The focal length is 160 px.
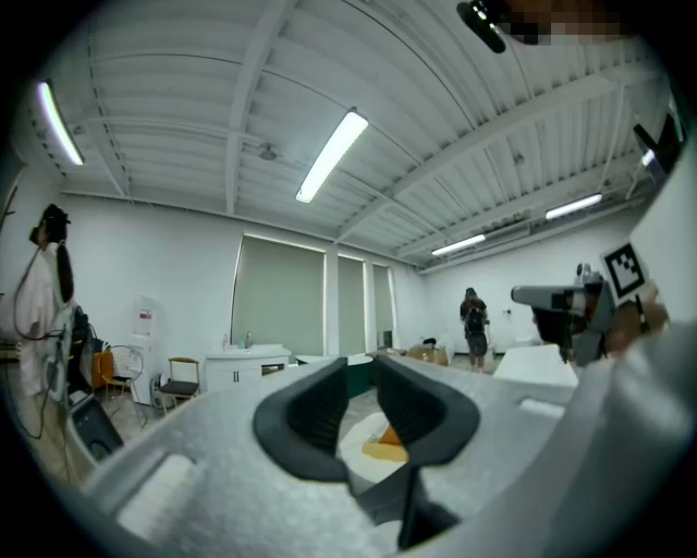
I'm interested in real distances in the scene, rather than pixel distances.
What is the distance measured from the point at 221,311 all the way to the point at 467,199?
4.072 meters

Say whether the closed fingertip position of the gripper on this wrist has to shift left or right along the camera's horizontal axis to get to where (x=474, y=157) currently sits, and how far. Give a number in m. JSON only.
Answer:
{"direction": "right", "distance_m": 1.395}

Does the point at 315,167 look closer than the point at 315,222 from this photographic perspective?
Yes

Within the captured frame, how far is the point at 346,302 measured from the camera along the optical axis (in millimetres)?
3253

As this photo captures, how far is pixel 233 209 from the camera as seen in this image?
1948mm

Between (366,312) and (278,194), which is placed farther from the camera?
(366,312)

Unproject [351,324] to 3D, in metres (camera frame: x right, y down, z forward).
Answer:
(-0.096, 0.976, 3.188)

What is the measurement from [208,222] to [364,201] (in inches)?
97.11

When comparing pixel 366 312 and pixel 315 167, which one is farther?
pixel 366 312

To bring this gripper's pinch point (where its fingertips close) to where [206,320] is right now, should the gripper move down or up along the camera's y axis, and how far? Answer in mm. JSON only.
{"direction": "down", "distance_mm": 573}

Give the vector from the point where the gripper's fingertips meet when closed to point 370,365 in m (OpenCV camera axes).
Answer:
(0.222, 1.362, 2.262)

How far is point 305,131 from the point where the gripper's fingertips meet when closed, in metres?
1.867

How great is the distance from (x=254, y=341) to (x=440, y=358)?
284.7cm

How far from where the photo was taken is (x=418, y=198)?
2.262m

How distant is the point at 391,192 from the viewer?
2.017m

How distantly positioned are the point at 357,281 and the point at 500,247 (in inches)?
132.13

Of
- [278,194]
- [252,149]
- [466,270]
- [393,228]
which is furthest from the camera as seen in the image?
[466,270]

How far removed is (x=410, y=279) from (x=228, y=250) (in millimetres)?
4203

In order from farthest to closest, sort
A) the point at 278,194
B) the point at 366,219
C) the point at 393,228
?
the point at 393,228
the point at 366,219
the point at 278,194

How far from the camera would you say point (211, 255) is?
6.462 ft

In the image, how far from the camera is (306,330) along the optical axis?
2.650m

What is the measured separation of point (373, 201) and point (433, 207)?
3.383 feet

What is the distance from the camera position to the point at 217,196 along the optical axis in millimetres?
1836

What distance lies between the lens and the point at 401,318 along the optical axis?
389.9 cm

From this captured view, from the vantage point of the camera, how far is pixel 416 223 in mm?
2933

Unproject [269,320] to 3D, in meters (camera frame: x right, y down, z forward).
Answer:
(-1.348, 0.714, 2.338)

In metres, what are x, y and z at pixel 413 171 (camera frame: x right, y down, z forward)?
(0.691, -1.254, 1.737)
